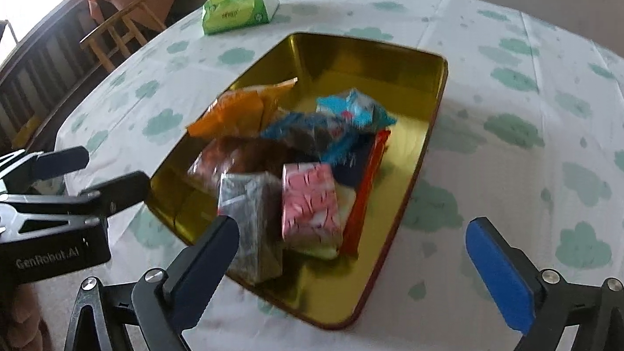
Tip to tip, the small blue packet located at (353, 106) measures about 50 millimeters.
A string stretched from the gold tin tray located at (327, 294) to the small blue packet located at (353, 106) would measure 126 millimeters.
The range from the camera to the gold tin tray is 156 millimeters.
